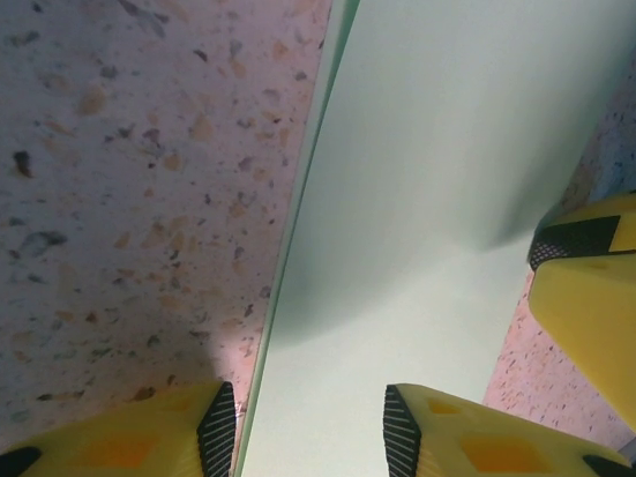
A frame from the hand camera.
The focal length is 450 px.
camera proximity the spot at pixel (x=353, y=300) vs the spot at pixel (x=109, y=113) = The spot at pixel (x=109, y=113)
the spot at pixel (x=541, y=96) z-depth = 11.5 cm
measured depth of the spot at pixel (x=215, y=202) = 7.8 cm
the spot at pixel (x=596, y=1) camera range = 11.2 cm
